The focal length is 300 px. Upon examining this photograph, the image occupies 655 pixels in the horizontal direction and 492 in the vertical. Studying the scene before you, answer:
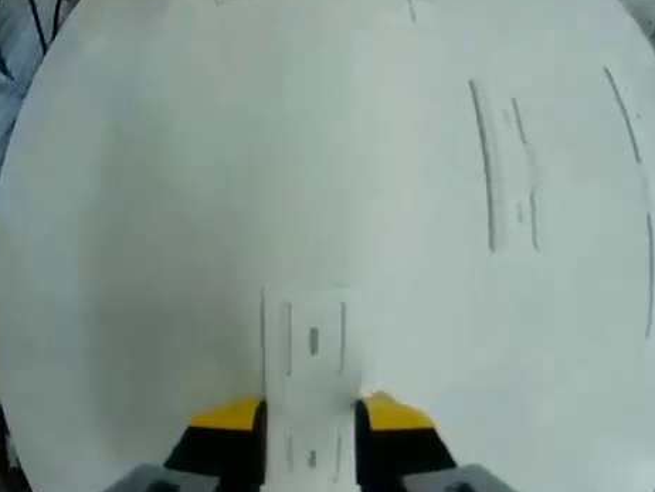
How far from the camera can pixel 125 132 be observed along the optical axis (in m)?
0.125

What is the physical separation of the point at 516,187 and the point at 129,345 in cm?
21.7

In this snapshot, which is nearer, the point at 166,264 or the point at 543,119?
the point at 166,264

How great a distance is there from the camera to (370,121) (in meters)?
0.137

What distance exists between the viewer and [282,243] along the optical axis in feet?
0.416

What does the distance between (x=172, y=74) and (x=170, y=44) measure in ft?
0.093

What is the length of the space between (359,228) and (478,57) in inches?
5.88

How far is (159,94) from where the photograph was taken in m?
0.129

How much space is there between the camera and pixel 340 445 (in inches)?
4.67

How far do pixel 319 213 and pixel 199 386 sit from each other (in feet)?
0.316

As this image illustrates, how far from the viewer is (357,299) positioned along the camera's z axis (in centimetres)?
12.7

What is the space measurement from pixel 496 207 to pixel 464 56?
0.103 meters

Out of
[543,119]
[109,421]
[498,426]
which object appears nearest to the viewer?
[109,421]

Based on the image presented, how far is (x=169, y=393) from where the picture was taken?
0.374 ft

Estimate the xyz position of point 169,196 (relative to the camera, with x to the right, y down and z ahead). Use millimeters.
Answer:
(-73, -24, 124)

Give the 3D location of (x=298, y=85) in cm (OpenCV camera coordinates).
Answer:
(-1.4, -8.2, 13.6)

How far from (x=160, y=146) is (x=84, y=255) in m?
0.070

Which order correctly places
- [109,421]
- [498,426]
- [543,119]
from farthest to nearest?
[543,119]
[498,426]
[109,421]

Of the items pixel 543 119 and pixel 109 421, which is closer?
pixel 109 421

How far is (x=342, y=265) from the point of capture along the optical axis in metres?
0.128

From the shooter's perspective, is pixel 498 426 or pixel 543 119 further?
pixel 543 119

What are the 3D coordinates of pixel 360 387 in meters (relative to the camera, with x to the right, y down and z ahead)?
(0.016, 0.064, 0.123)

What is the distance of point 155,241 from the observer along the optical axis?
0.121 m
